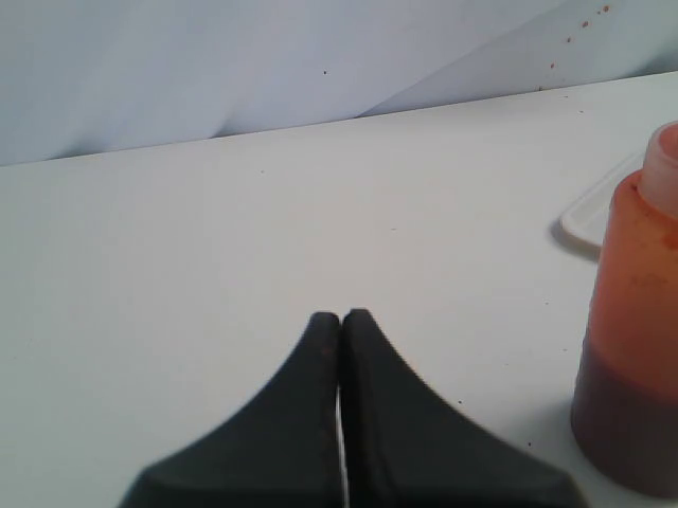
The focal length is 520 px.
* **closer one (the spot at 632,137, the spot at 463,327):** The spot at 463,327.
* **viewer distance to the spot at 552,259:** 40.7 centimetres.
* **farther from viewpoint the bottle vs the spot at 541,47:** The spot at 541,47.
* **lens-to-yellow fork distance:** Not found.
